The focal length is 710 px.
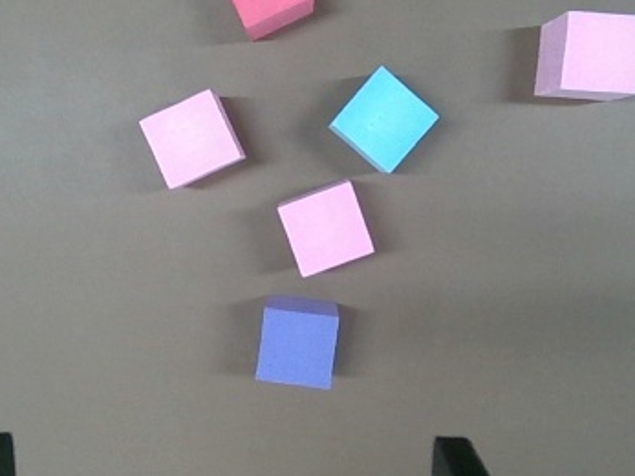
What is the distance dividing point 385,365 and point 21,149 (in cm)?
37.8

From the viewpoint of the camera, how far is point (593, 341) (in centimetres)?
64.3

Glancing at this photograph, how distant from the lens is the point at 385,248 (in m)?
0.630

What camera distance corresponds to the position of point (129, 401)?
2.105 ft

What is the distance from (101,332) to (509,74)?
42.5 centimetres

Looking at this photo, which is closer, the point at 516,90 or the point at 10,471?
the point at 10,471

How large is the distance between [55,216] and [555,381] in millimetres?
468

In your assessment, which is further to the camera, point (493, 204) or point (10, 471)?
point (493, 204)

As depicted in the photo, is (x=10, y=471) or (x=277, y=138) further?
(x=277, y=138)

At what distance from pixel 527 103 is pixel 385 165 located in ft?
0.495

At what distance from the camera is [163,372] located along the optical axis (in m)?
0.639

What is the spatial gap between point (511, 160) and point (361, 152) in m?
0.138

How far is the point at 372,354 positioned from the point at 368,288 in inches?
2.34

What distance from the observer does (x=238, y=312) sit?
0.634 metres

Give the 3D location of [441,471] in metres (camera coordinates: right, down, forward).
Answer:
(0.025, 0.046, 0.145)

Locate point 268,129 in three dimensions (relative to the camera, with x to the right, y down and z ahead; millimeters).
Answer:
(-44, -95, 616)

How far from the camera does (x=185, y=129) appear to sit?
557mm

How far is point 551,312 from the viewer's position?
0.639 metres

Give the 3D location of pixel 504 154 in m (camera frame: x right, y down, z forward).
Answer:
(0.160, -0.072, 0.623)

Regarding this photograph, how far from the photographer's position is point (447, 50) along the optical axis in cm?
61.2

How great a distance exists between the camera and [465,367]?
2.110ft
